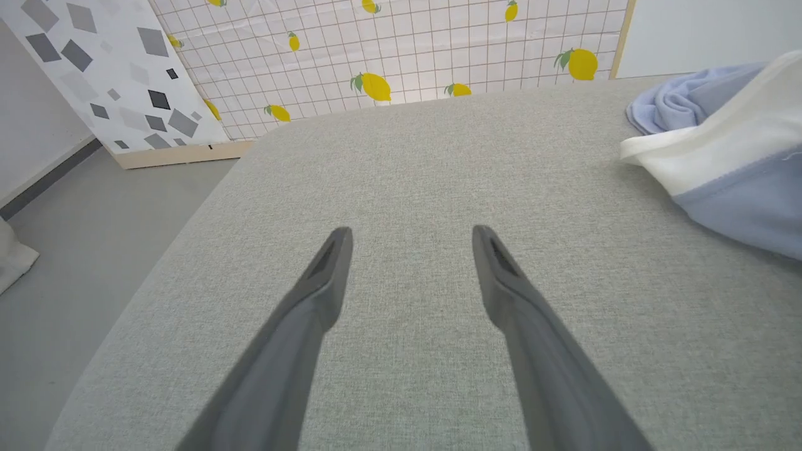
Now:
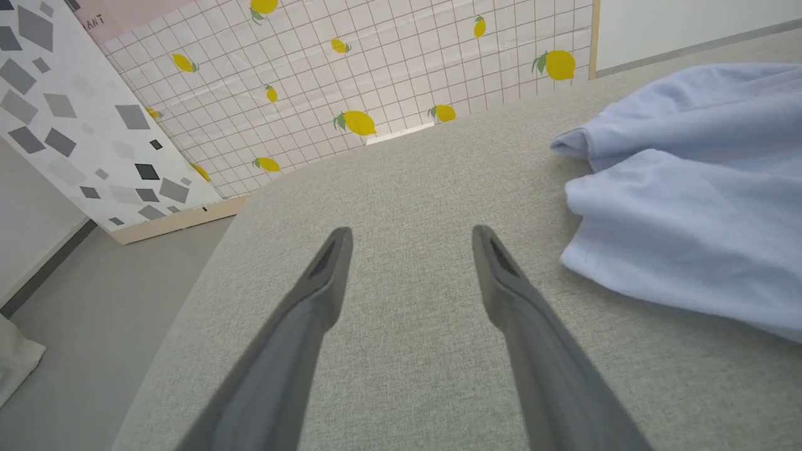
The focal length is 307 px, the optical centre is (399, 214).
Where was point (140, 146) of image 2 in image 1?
[155, 73]
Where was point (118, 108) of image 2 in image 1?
[139, 30]
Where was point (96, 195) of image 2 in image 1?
[105, 115]
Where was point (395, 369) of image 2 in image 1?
[379, 288]
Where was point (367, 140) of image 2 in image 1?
[380, 105]
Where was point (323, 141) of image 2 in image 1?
[337, 99]
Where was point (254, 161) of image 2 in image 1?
[266, 108]
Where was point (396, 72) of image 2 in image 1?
[421, 43]
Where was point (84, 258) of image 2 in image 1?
[84, 176]
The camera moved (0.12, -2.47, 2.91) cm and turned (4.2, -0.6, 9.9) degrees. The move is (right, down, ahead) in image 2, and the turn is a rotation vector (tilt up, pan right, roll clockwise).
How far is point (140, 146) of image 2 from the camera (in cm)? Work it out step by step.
In image 1: (155, 73)
Lens distortion: too large to triangulate
Depth by eye ~ 92.8 cm
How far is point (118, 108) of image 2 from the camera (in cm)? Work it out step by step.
In image 1: (139, 30)
Lens distortion: too large to triangulate
Depth by eye ~ 84.8 cm
